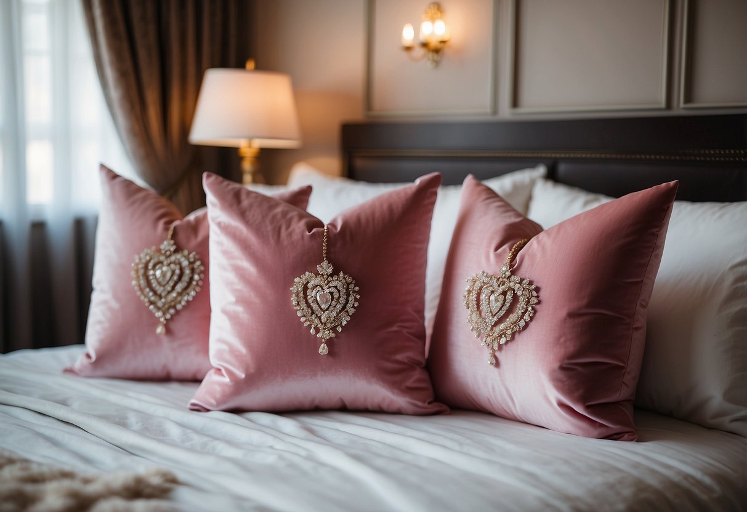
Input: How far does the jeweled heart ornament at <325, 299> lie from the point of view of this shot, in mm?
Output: 2012
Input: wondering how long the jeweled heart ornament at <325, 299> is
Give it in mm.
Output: 247
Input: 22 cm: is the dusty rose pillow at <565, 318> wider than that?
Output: yes
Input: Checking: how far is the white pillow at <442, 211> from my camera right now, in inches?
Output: 95.6
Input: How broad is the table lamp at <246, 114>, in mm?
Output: 330
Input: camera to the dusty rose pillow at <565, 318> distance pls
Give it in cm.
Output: 189.6
